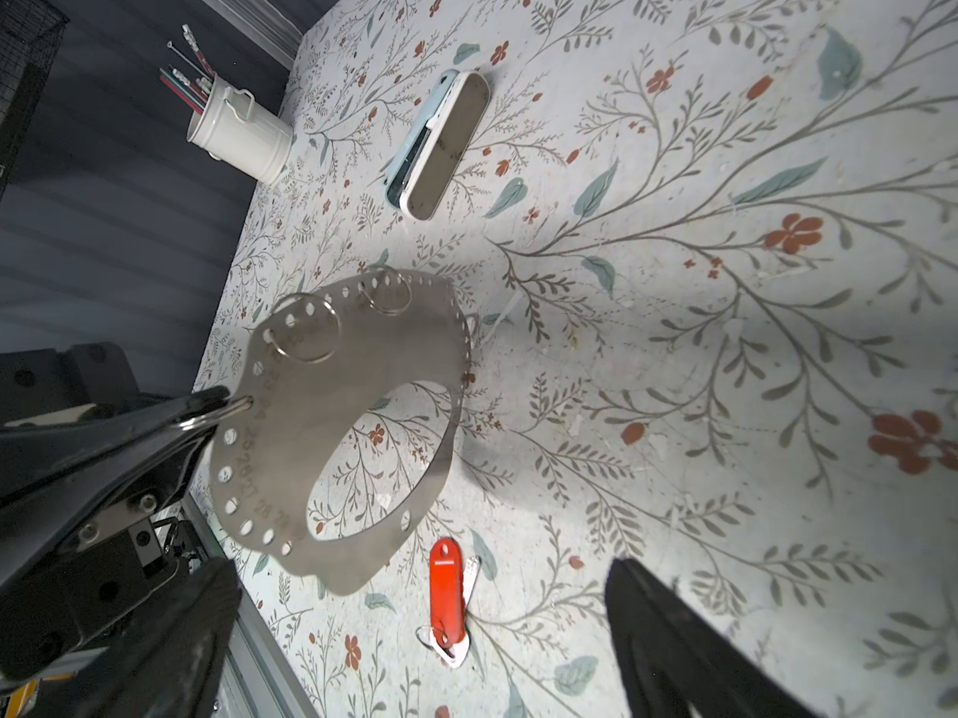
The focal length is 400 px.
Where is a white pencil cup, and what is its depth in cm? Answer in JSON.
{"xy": [245, 138], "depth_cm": 56.4}
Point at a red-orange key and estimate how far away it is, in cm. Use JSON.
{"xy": [449, 632], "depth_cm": 21.3}
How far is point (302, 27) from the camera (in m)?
0.710
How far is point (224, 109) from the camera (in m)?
0.535
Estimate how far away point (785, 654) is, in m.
0.131
